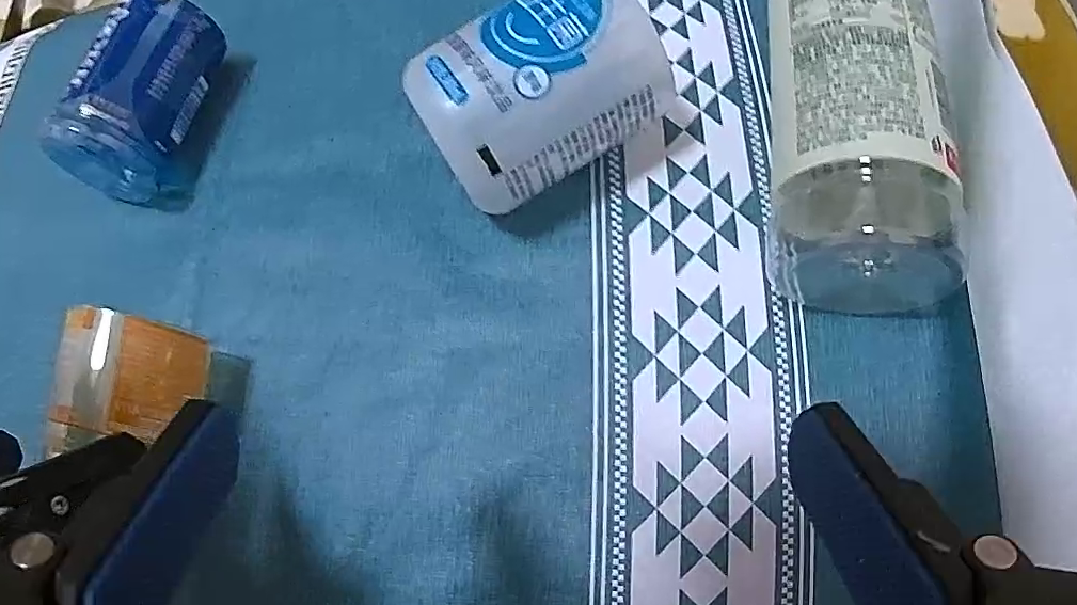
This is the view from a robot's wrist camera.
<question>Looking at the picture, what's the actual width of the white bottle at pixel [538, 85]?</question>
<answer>7.6 centimetres</answer>
